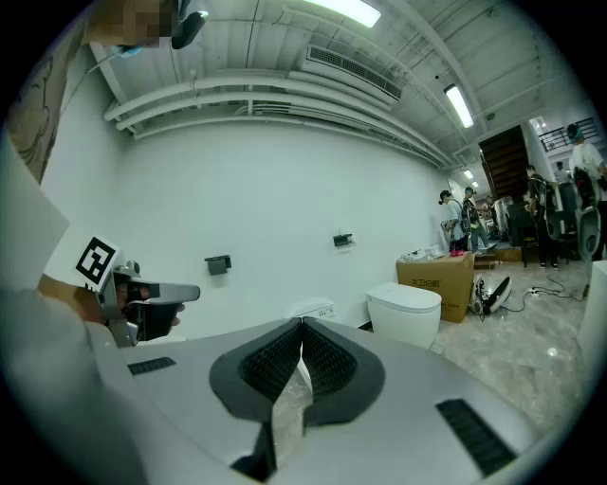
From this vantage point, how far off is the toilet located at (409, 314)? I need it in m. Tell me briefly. That's 0.86 metres.
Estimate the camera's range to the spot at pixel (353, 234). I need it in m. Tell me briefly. It's 1.50 metres away.
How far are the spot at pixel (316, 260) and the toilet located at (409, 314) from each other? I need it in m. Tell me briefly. Looks like 0.89 metres.
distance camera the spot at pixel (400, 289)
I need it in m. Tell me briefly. Looks like 1.21 metres.
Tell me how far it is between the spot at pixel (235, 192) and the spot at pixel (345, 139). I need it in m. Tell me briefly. Around 1.65 metres.
